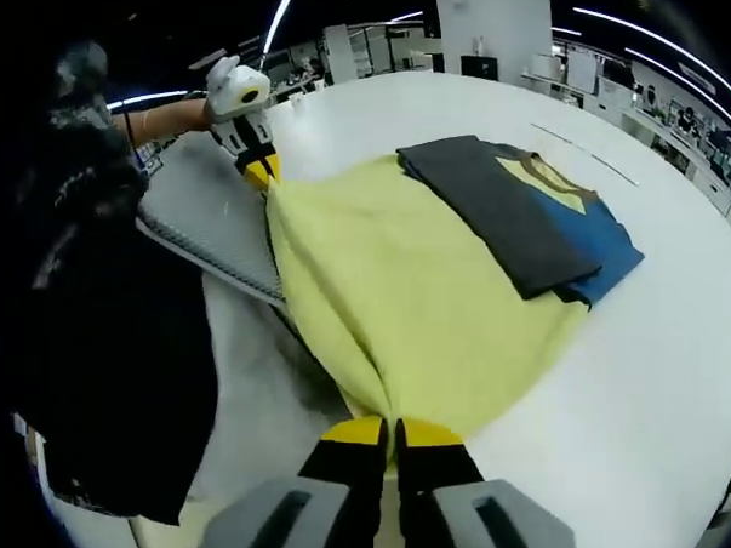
Depth to the spot at [577, 284], please. I need it in cm.
The spot at [577, 284] sits 16.3 centimeters from the camera.

What distance separates the spot at [386, 410] from the camera? I need it in cm.
The estimated depth of the spot at [386, 410] from the camera is 11.0 centimeters.

what is distance of the spot at [198, 234] to the camera
I need it in cm.
Relative to the camera, the spot at [198, 234] sits at a depth of 14.1 centimeters.

Report the depth value at the spot at [461, 349]. I need it in cm.
The depth of the spot at [461, 349] is 14.5 centimeters.

Give the 3D distance separating the spot at [386, 410] and the spot at [557, 229]. I need it in cm.
distance from the spot at [386, 410] to the spot at [557, 229] is roughly 23.8 centimeters

Give me the direct distance from the spot at [461, 349] to the spot at [577, 284]. I need it in cm.
Measured in 3D, the distance from the spot at [461, 349] to the spot at [577, 284] is 12.9 centimeters.

